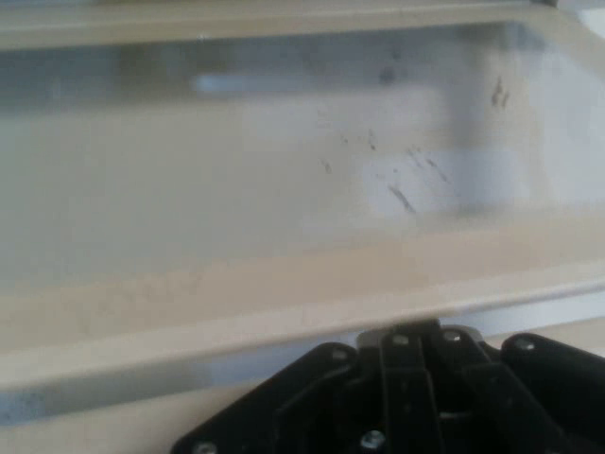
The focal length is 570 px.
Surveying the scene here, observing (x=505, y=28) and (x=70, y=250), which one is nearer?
(x=70, y=250)

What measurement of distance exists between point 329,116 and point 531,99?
139mm

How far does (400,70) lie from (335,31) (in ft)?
0.162

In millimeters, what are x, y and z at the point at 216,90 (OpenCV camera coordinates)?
(-53, -83, 351)

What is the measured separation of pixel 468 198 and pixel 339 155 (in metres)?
0.083

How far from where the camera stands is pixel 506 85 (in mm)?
384

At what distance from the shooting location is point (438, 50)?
386mm

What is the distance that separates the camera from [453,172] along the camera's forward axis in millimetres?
356

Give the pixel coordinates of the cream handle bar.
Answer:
[237, 323]

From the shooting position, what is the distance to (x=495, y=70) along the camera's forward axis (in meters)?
0.387

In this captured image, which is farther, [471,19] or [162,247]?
[471,19]

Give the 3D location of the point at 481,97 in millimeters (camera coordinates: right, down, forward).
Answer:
(117, -84, 378)

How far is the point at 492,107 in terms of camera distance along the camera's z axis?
377 millimetres

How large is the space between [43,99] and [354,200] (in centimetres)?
18.8

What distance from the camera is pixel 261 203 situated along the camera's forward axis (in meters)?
0.330

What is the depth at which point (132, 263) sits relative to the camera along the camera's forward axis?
30.8 cm

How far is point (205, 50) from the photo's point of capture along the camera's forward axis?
1.177 feet
